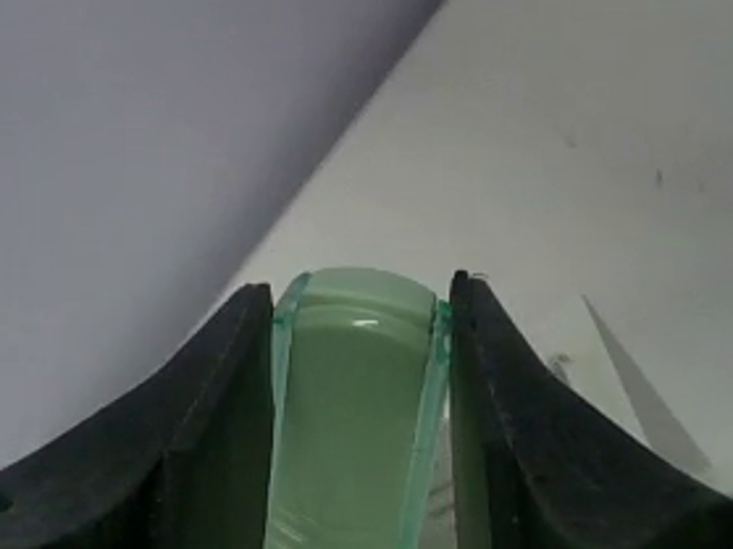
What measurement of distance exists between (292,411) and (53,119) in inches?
13.74

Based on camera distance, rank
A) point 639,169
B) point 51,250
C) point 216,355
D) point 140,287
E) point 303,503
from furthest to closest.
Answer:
1. point 140,287
2. point 51,250
3. point 639,169
4. point 303,503
5. point 216,355

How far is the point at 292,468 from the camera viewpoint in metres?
0.15

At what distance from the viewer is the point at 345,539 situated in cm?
15.7

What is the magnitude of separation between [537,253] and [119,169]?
0.651ft

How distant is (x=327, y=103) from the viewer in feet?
1.82

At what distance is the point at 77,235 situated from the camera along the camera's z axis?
487 millimetres

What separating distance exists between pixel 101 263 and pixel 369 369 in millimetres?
375

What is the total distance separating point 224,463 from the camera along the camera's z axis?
0.10 m

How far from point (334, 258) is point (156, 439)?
1.334ft

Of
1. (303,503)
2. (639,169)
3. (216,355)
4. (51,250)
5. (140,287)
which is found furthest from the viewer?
(140,287)

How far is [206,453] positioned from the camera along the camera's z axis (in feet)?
0.29

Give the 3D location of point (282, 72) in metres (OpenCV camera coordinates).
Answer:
(-0.043, -0.104, 0.528)

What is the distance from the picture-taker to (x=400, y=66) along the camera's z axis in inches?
21.46

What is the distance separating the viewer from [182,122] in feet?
1.65

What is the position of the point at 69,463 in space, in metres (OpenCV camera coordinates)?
(-0.024, 0.015, 0.087)

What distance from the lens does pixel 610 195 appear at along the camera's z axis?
43.8cm

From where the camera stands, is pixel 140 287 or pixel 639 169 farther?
pixel 140 287

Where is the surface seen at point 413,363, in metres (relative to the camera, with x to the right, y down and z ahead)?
(0.007, 0.012, 0.148)

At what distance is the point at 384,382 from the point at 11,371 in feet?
1.25

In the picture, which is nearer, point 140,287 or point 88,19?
point 88,19

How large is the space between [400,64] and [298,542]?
1.376ft
